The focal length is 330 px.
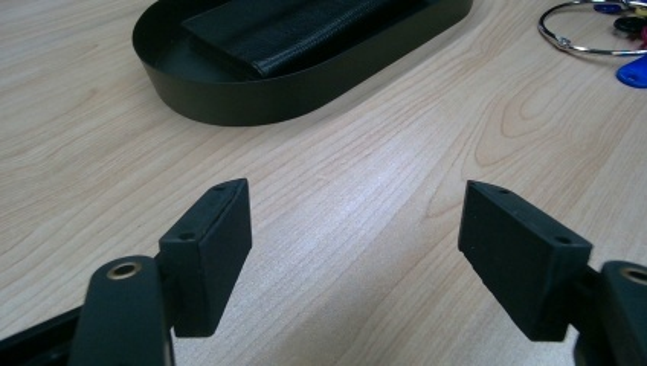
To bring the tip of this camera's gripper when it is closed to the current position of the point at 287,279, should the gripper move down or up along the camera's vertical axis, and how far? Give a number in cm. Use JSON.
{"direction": "down", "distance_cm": 3.3}

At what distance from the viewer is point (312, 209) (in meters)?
0.160

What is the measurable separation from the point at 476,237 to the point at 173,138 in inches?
6.74

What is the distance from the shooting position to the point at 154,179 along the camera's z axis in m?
0.174

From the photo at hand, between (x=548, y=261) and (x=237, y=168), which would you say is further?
(x=237, y=168)

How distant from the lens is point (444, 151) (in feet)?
0.595

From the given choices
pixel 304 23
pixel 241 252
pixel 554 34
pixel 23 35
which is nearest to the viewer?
pixel 241 252

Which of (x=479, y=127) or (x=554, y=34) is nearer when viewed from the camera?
(x=479, y=127)

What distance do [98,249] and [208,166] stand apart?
0.063 m

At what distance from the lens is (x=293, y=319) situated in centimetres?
12.8

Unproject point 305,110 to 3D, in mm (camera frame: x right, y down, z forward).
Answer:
(-11, -44, 201)

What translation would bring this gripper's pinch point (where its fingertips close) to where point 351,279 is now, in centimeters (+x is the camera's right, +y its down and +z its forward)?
(0.2, 3.3, 2.4)

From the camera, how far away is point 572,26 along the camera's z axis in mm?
260

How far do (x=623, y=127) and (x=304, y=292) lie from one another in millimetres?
202

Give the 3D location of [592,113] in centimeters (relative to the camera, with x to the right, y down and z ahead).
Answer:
(16.1, -4.2, 19.6)

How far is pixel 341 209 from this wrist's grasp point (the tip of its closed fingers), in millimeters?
46

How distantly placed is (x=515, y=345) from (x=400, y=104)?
0.463 feet

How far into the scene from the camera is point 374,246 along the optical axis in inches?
5.78

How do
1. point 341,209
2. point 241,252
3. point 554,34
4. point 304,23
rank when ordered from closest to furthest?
point 241,252
point 341,209
point 304,23
point 554,34

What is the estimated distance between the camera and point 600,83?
0.214m

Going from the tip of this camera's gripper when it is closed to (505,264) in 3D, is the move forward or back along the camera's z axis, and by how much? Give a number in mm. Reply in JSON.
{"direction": "back", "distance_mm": 34}

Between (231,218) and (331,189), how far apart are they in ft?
0.293

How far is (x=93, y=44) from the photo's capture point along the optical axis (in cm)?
26.3

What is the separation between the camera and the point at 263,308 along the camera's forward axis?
5.16 inches

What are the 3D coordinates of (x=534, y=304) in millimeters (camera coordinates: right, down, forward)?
(45, 26, 70)

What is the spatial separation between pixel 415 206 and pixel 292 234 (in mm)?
60

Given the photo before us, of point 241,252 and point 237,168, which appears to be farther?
point 237,168
